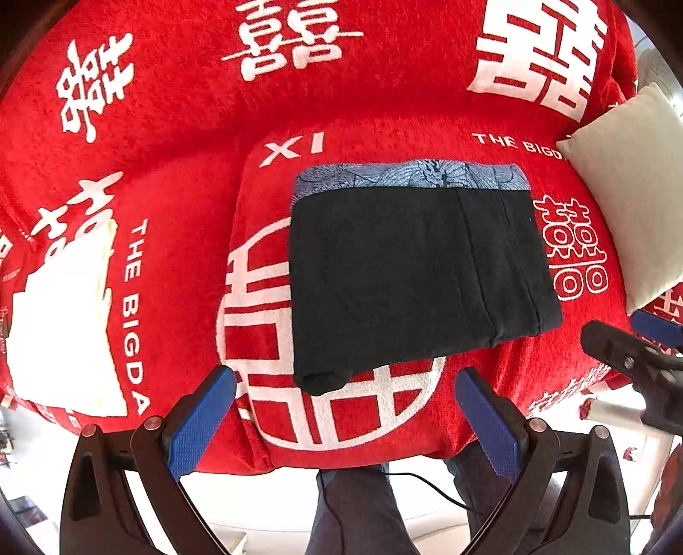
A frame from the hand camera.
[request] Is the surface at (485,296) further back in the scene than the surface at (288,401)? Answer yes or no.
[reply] No
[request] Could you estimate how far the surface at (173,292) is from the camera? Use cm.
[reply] 30.2 centimetres
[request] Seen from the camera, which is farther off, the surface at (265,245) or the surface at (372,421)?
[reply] The surface at (265,245)
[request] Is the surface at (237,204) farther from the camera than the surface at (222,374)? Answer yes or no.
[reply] Yes
